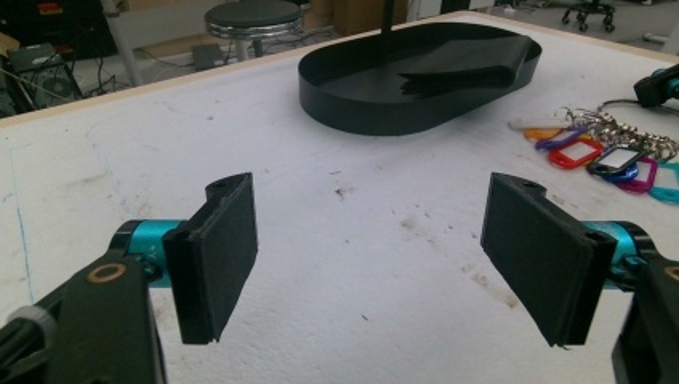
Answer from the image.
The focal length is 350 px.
Query: So how far is point (638, 23) from point (649, 287), in centimeters? Number only.
Result: 404.1
Query: What is the distance between the camera and point (538, 196), in centimeters? Number only.
Result: 8.8
Query: Can you tell how far point (143, 140) is from the camera, in centimeters? Number only.
Result: 28.2
Query: Which is the more faraway one, point (649, 287) or point (28, 266)?
Result: point (28, 266)
